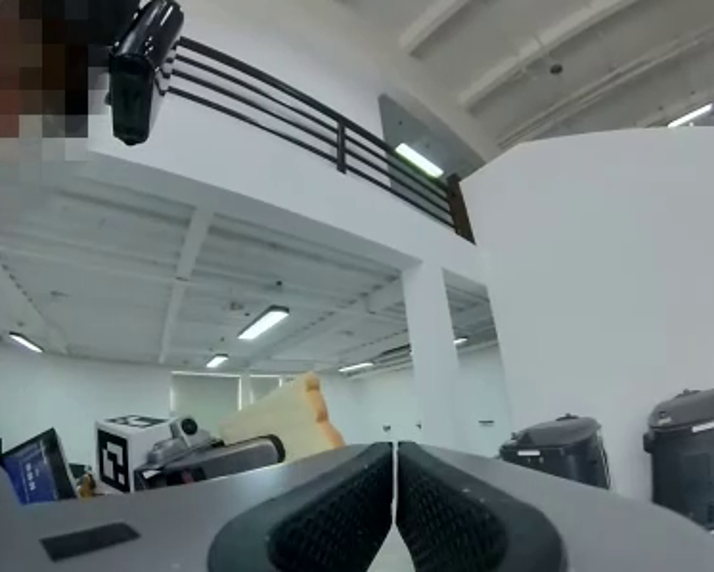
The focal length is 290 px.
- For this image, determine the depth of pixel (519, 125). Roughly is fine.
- Approximately 4.99 meters.
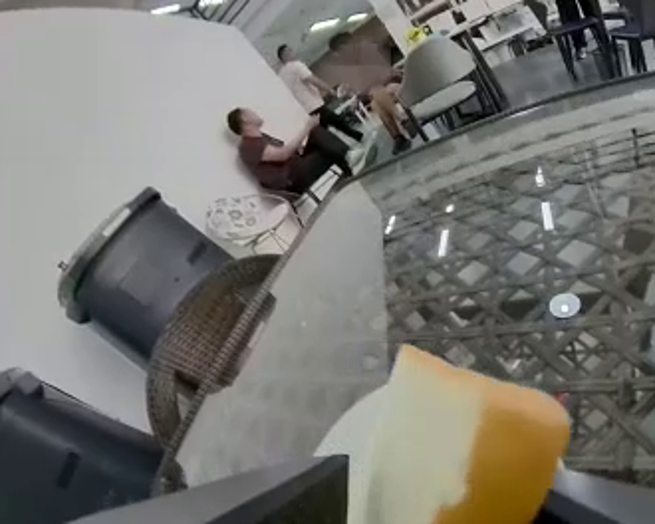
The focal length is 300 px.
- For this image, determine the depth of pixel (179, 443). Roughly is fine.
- Approximately 0.33 meters.
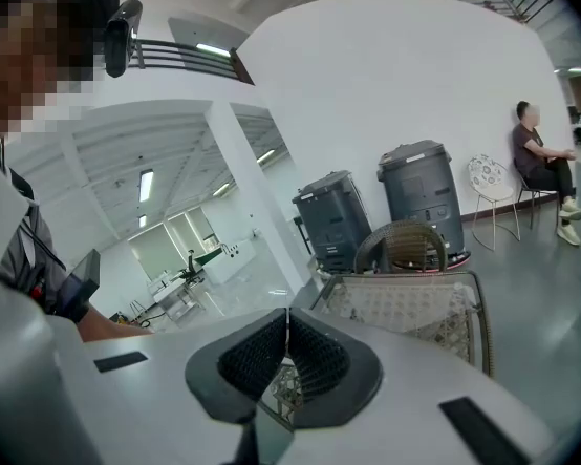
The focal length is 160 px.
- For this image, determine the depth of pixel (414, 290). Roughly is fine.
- Approximately 0.49 meters.
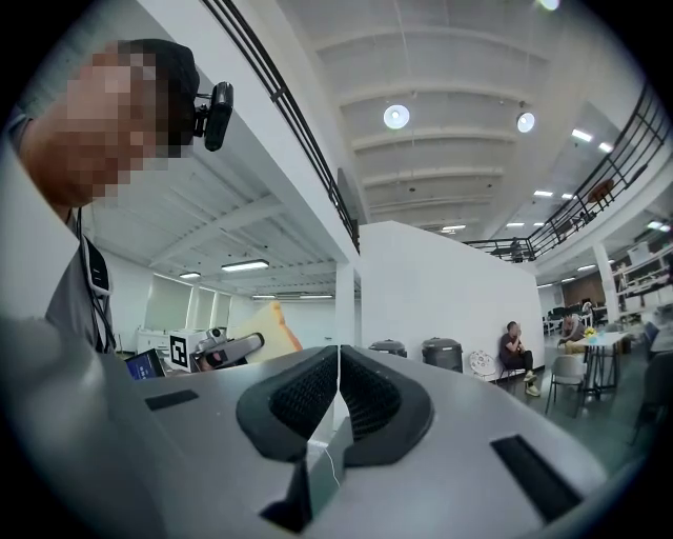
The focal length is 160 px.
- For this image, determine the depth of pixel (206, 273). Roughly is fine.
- Approximately 4.02 meters.
